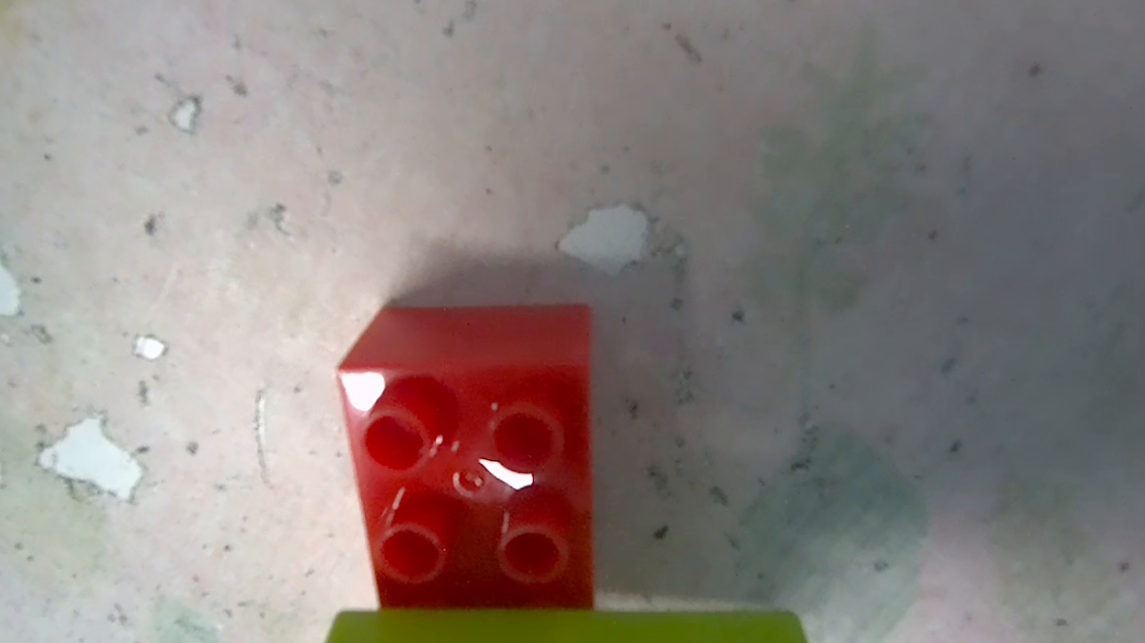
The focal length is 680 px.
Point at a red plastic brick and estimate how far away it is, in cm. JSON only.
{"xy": [488, 538], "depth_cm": 8.5}
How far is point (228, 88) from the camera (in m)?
0.094
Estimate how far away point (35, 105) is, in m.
0.097
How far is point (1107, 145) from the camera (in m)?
0.089
